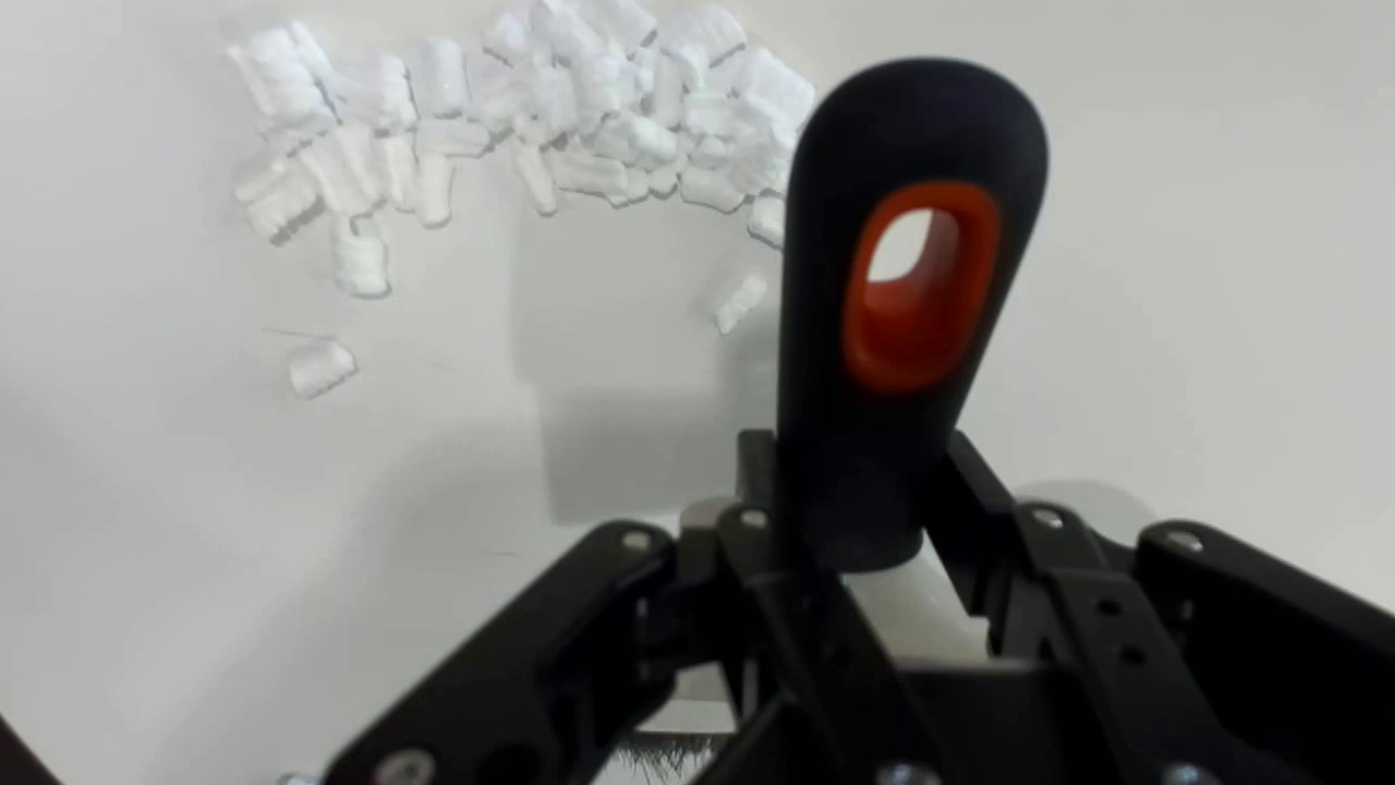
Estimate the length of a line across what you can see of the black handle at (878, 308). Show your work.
Real span ≈ 3.4 cm
Edges: (783, 277), (985, 344)
Span in pixels = √((985 − 783)² + (344 − 277)²) = 213 px
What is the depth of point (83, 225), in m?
0.315
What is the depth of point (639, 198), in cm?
34.7
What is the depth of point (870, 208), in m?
0.106
